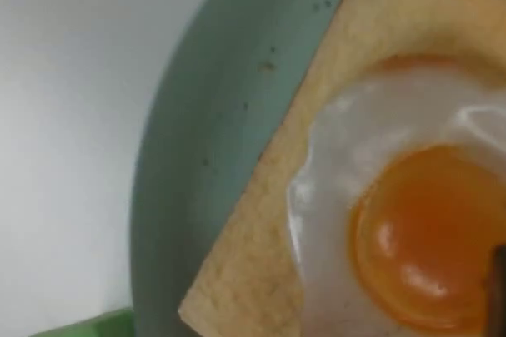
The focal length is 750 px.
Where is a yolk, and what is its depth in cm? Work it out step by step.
Pixel: (438, 210)
Opposite edges: (385, 310), (492, 172)
Size in the image = √((492 - 385)² + (310 - 172)²) = 175 px
Actual size ≈ 3.6 cm
Distance = focal length × actual size / size in the image = 750 × 3.6 / 175 = 15.4 cm
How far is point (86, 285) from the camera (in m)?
0.234
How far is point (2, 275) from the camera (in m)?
0.251
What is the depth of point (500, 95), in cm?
14.7
